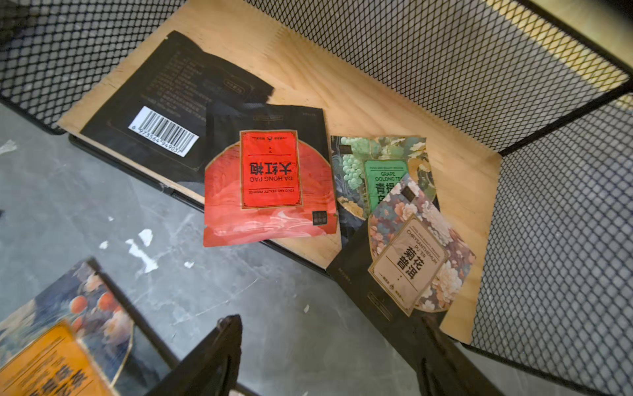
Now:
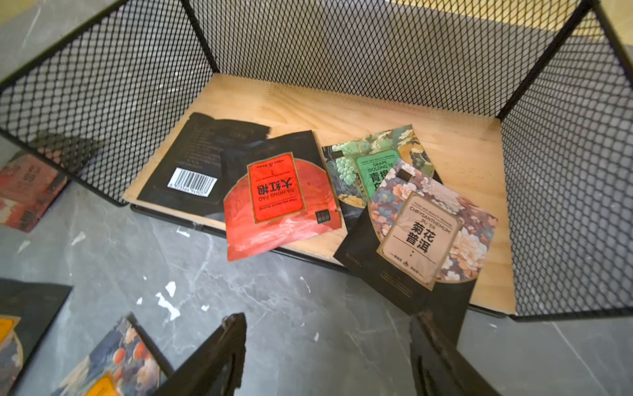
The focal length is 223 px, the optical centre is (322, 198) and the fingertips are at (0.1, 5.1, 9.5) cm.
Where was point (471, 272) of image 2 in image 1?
[444, 303]
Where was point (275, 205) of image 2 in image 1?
[269, 191]
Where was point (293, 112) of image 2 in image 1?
[304, 76]
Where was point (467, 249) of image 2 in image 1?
[446, 281]
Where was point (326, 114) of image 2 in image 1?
[341, 92]
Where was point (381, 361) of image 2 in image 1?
[361, 337]
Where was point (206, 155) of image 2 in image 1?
[188, 100]
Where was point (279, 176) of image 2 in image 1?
[277, 157]
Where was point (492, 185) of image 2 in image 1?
[479, 223]
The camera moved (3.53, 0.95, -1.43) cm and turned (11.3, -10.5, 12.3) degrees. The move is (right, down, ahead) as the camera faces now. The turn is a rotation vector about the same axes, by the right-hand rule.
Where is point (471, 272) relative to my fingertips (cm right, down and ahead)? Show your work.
Match in image 1: (444, 303)
Lens distortion: small
Without the rotation = (444, 303) rotated by (-11.3, 10.5, -12.3) degrees = (556, 341)
Disparity in x = 556 - 471 = 85 px
Pixels from centre = 556 - 322 = 234 px
Depth = (focal length · move right - pixels from centre · move ahead) / disparity = (223 · 3.53 - 234 · (-1.43)) / 85 = (787.19 - (-334.62)) / 85 = 1121.81 / 85 = 13.2 cm
Right of the camera ≈ 8.8 cm
Down from the camera ≈ 4.0 cm
From the fingertips = (right, down, depth) - fingertips = (8.8, 4.0, 13.2) - (0.1, 5.1, 9.5) = (8.7, -1.1, 3.7) cm
Would the fingertips close on that exact spot? no
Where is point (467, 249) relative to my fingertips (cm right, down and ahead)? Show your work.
Match in image 1: (446, 281)
Lens distortion: small
Without the rotation = (446, 281) rotated by (-11.3, 10.5, -12.3) degrees = (548, 311)
Disparity in x = 548 - 467 = 81 px
Pixels from centre = 548 - 322 = 226 px
Depth = (focal length · move right - pixels from centre · move ahead) / disparity = (223 · 3.53 - 226 · (-1.43)) / 81 = (787.19 - (-323.18)) / 81 = 1110.37 / 81 = 13.7 cm
Right of the camera ≈ 8.9 cm
Down from the camera ≈ 2.9 cm
From the fingertips = (right, down, depth) - fingertips = (8.9, 2.9, 13.7) - (0.1, 5.1, 9.5) = (8.8, -2.2, 4.2) cm
Would the fingertips close on that exact spot? no
